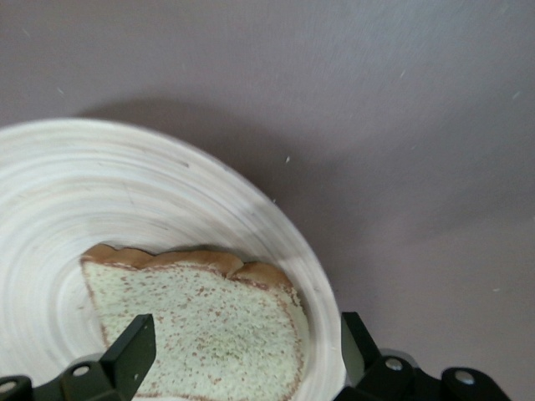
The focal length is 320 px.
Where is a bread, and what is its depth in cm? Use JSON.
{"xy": [231, 325], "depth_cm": 19.7}
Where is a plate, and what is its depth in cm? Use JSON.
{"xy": [86, 183], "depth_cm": 18.9}
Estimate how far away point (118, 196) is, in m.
0.19
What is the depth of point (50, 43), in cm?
19.5
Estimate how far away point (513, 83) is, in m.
0.18
